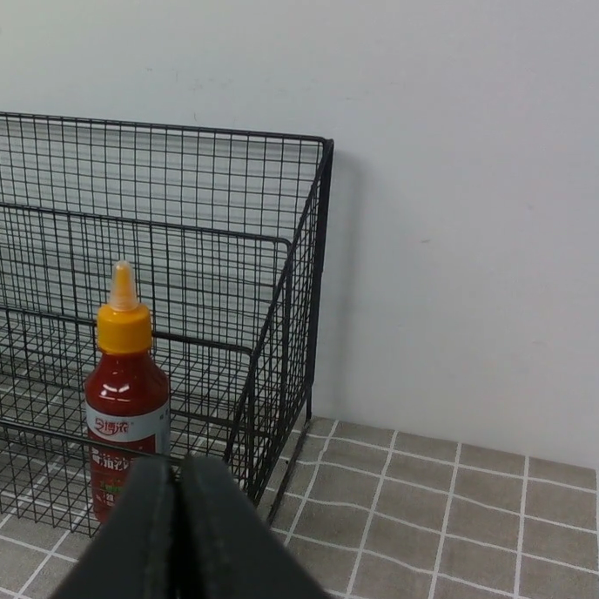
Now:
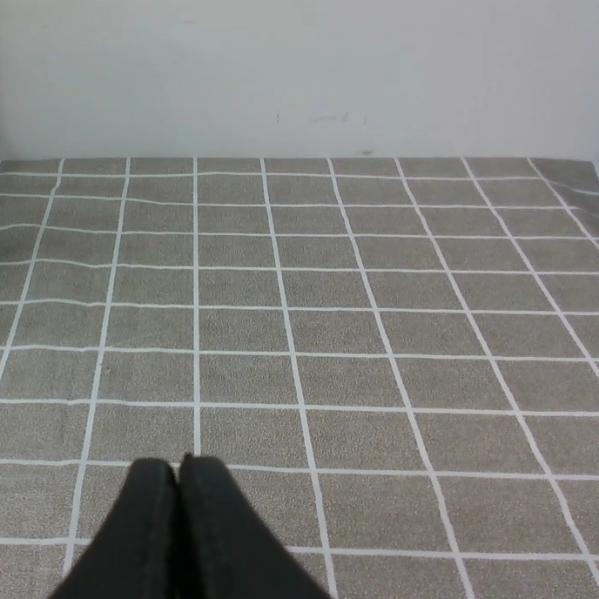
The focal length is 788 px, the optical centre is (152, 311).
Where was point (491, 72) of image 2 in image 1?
out of view
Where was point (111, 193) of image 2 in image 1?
[438, 484]
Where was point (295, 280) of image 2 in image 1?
out of view
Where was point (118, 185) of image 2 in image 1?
[446, 475]
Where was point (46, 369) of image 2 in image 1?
out of view
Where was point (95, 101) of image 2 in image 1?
[434, 391]
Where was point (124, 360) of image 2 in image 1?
out of view
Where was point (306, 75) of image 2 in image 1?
out of view
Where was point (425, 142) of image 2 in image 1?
out of view
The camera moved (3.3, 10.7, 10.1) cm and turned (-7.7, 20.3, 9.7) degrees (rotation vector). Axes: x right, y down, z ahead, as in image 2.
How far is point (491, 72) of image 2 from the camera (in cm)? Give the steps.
In image 1: out of view, so can't triangulate
Depth by eye ~ 54.7 cm
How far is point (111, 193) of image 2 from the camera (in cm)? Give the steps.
In image 1: (438, 484)
Lens distortion: small
Without the rotation = (438, 484) rotated by (7.7, -20.3, -9.7) degrees = (160, 344)
Parallax in y = 344 - 193 = 151 px
Pixels from centre = 344 - 311 = 33 px
Depth = (focal length * move down - pixels from centre * move ahead) / parallax = (788 * 10.7 - 33 * 10.1) / 151 = (8431.6 - 333.3) / 151 = 8098.3 / 151 = 53.6 cm
